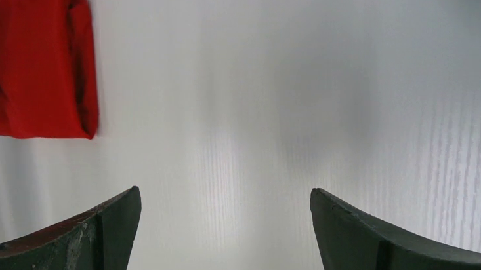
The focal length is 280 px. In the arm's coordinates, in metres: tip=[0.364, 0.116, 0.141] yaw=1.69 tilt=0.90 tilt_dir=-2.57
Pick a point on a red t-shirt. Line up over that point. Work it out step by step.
Red t-shirt: at (26, 67)
Spot straight below the gripper: (292, 167)
Offset right in the picture: about -0.369 m
Offset up in the picture: about 0.119 m
Picture right, in the arm's axes = (cos(yaw), sin(yaw)) = (cos(1.69), sin(1.69)) = (-0.119, 0.993)
Picture up, in the arm's axes = (-sin(yaw), cos(yaw)) = (-0.993, -0.119)
Move = offset right * picture right + offset up * picture up = -0.369 * (-0.119, 0.993) + 0.119 * (-0.993, -0.119) = (-0.074, -0.381) m
Target = tip + move = (0.364, 0.116) + (-0.074, -0.381) = (0.290, -0.265) m
Length of the move = sqrt((-0.074)^2 + (-0.381)^2) = 0.388 m
Lined up before moving (within 0.02 m)? 0.388 >= 0.02, so no
